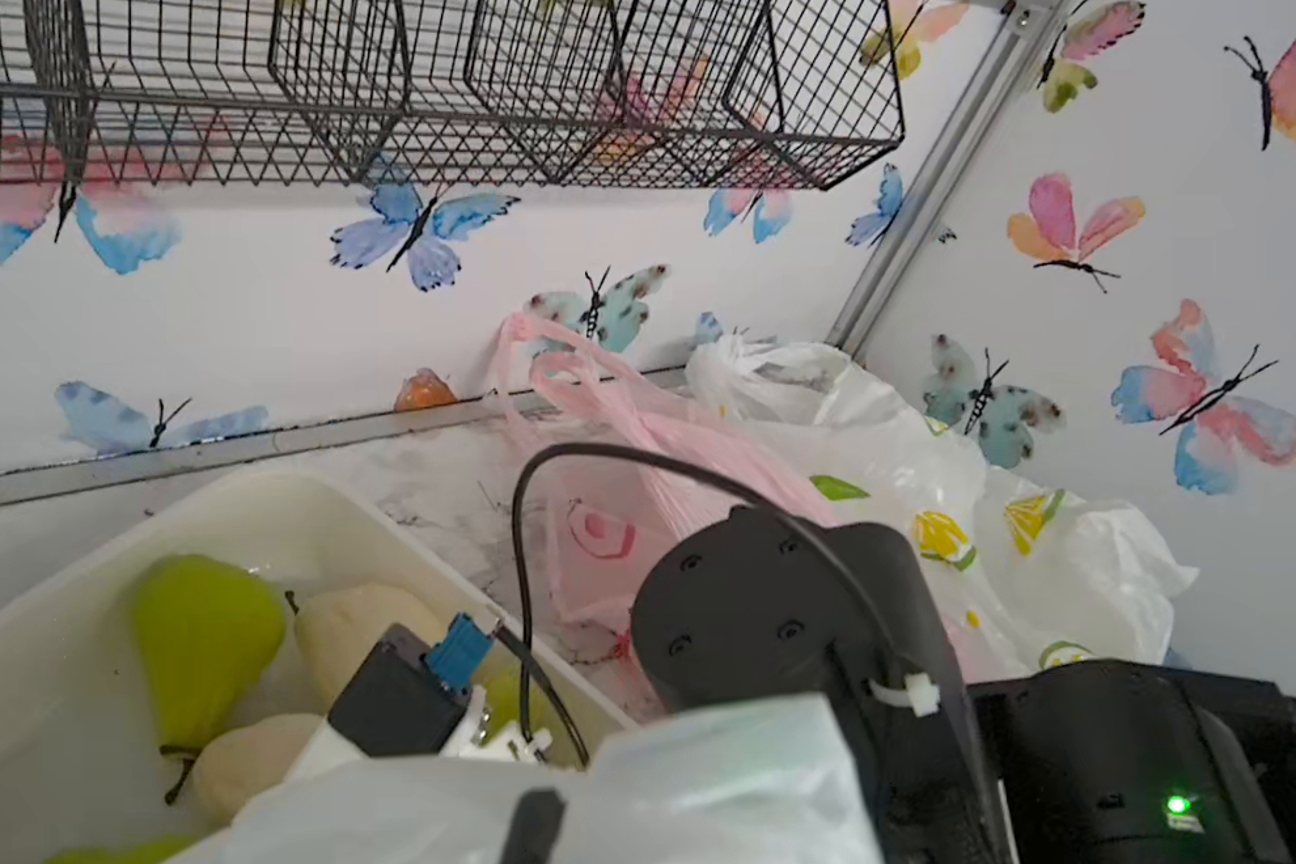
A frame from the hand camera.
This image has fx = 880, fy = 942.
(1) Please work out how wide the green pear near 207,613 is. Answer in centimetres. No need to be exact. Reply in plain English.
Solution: Just about 7 cm.
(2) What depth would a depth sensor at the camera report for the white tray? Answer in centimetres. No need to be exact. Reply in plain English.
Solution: It's 42 cm away.
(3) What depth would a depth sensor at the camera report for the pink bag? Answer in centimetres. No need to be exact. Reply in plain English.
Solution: About 61 cm from the camera.
